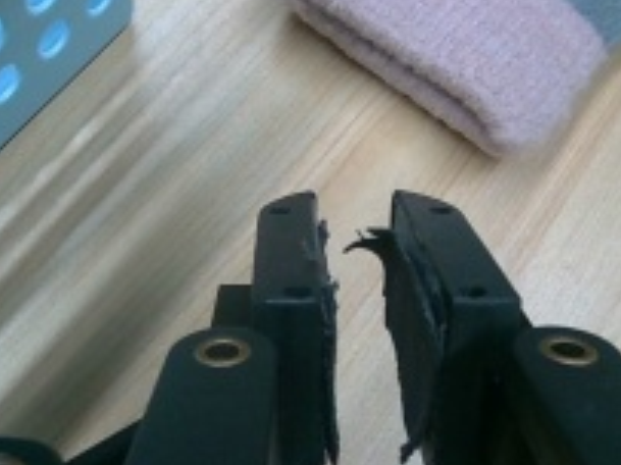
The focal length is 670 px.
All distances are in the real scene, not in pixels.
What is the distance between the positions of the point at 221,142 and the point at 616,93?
11.7 cm

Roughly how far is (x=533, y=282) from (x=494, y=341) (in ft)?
0.312

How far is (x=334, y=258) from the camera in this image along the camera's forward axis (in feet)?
0.531

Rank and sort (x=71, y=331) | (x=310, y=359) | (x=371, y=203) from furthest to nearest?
(x=371, y=203) → (x=71, y=331) → (x=310, y=359)

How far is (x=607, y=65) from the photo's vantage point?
0.200 meters

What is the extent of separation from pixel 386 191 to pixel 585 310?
60 mm

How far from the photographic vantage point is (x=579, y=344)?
0.075 m

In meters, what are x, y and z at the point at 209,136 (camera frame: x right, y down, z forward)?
(-0.025, -0.024, 0.168)

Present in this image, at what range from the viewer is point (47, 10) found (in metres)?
0.134

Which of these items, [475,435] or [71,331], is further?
[71,331]

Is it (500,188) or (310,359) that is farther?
(500,188)

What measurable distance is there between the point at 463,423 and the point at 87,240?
10.1 centimetres

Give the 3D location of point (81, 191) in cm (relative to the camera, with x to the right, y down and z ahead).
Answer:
(-5.4, -1.0, 15.6)

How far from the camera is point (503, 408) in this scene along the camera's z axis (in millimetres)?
78

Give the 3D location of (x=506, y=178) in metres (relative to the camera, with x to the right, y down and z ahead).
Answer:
(0.053, -0.014, 0.179)

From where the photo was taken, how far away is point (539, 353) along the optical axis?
0.073 m

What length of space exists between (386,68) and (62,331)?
0.336ft

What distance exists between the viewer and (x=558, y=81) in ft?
0.564

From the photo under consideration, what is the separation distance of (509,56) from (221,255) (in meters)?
0.087

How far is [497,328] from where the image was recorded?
0.265 ft

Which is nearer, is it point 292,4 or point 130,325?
point 130,325

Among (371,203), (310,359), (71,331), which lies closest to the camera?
(310,359)

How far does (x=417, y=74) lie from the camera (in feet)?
0.563
